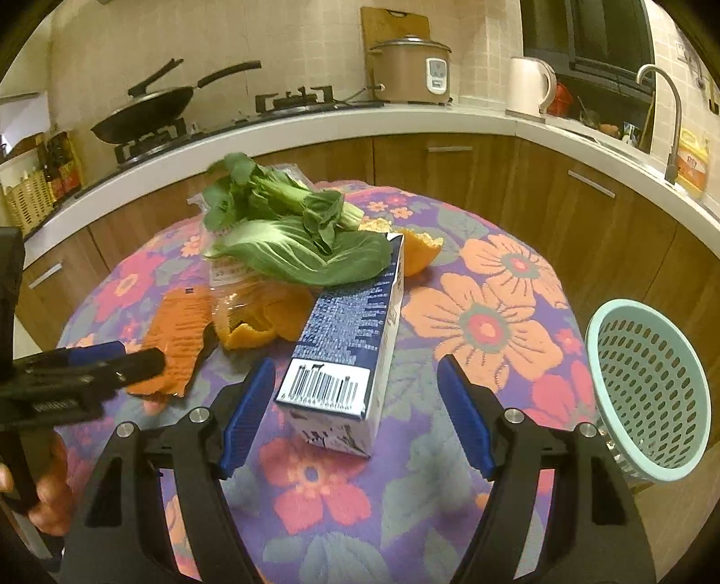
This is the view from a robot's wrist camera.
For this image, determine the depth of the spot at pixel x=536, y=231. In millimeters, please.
approx. 677 millimeters
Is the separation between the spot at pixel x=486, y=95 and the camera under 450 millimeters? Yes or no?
no
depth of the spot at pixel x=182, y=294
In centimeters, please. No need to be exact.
approx. 22 centimeters
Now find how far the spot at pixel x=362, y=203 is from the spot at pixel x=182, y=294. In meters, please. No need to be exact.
approx. 0.24 meters
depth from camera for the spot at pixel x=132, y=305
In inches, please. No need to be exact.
approx. 9 inches
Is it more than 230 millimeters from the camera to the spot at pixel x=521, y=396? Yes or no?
no
